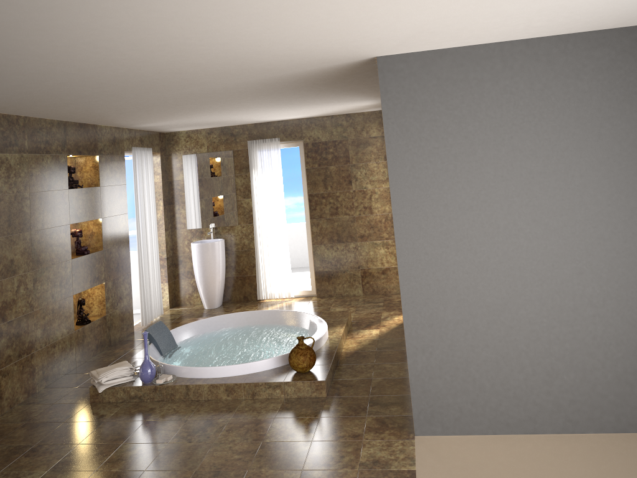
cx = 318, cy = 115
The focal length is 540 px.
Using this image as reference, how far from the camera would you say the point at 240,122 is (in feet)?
24.4

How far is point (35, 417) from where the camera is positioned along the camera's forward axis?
429 centimetres

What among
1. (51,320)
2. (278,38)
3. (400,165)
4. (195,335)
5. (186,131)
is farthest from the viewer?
(186,131)

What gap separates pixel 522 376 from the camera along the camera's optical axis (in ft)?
11.2

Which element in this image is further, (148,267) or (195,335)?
(148,267)

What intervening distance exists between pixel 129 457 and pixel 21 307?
6.31 feet

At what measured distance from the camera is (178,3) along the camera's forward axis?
2238 millimetres

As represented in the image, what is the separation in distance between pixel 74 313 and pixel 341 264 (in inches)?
132

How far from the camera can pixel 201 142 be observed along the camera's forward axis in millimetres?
7877

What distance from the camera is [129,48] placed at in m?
2.91

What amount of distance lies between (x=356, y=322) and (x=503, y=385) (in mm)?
2845

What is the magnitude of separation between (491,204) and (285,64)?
1.66m

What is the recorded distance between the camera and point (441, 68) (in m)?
3.64

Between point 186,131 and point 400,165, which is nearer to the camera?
point 400,165

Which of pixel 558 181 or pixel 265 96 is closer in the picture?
pixel 558 181

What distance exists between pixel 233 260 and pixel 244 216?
25.4 inches

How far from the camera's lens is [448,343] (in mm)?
3488

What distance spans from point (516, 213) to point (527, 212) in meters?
0.07

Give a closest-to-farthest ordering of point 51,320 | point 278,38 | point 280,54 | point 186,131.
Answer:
point 278,38 < point 280,54 < point 51,320 < point 186,131

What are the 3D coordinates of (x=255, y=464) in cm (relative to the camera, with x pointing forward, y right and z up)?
(330, -39, -214)

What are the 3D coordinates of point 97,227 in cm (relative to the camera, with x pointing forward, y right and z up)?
(611, -251, -127)

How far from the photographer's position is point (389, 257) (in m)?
7.31

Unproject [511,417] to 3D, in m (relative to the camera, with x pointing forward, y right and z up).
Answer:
(3.39, 1.22, -1.91)
